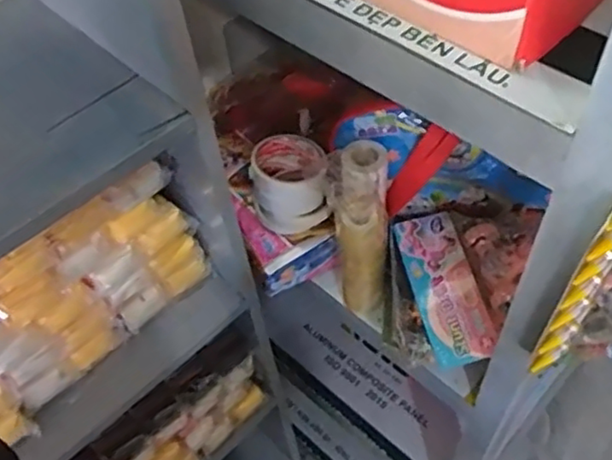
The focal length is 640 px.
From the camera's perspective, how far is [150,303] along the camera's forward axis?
2.501 ft

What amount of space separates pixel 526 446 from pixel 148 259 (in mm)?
1457

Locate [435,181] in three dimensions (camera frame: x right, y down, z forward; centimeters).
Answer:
(15.4, -5.7, 75.3)

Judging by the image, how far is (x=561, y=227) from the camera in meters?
0.447

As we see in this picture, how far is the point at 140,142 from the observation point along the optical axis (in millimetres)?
529

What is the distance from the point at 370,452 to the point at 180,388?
90.4 cm

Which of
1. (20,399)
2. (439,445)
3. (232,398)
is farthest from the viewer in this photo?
(439,445)

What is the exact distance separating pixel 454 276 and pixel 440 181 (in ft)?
0.370

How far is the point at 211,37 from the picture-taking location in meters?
0.988

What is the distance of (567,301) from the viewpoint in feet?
1.574

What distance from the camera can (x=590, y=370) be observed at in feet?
6.456

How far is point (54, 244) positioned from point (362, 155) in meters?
0.335

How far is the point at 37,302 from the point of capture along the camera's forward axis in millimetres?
618

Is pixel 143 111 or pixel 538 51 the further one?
pixel 143 111

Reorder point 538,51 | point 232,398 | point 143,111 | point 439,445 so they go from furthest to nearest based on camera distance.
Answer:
1. point 439,445
2. point 232,398
3. point 143,111
4. point 538,51

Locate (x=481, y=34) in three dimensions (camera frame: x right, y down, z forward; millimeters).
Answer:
(117, -129, 421)

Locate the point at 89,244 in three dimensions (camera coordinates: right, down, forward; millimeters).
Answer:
(-211, 14, 633)

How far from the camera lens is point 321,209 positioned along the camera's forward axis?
0.776m

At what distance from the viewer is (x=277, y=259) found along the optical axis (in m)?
0.796

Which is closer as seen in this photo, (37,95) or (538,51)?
(538,51)

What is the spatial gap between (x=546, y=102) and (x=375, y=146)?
0.322 m

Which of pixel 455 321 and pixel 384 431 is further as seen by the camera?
pixel 384 431

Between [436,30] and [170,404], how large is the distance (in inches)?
25.40
